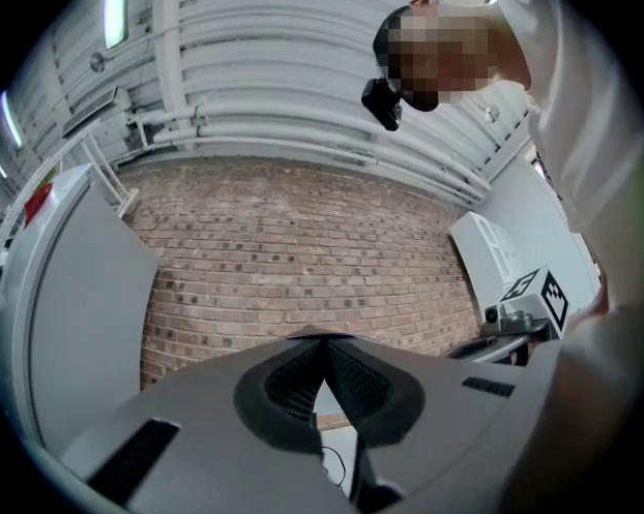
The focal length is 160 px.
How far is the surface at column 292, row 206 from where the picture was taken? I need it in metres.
0.98 metres.
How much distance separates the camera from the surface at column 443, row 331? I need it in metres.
Roughly 0.80 metres from the viewpoint.
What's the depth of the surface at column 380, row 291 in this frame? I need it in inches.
Maybe 33 inches.
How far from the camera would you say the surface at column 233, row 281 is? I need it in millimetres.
Somewhere near 679 millimetres.
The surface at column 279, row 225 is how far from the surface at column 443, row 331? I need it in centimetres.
I get 123 centimetres.
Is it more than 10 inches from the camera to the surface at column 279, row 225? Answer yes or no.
yes
